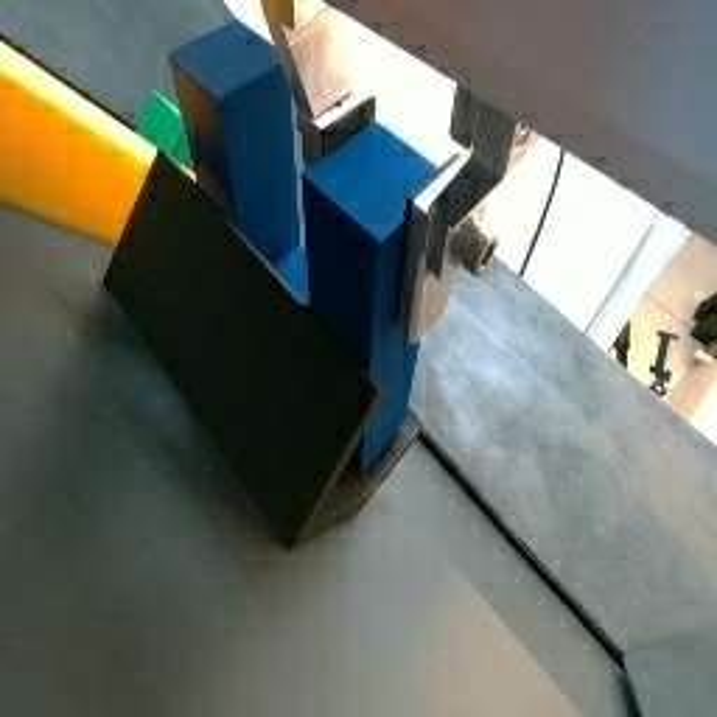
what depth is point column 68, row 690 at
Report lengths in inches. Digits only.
2.8
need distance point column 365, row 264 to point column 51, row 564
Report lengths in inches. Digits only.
3.4
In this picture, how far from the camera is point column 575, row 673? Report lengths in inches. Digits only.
9.1
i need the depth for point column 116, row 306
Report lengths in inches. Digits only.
6.9
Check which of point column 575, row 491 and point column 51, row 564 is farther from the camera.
point column 575, row 491
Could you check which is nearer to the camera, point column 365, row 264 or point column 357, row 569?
point column 365, row 264
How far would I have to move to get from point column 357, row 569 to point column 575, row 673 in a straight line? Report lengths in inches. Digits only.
6.1
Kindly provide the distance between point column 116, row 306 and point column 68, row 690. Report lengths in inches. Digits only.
5.0
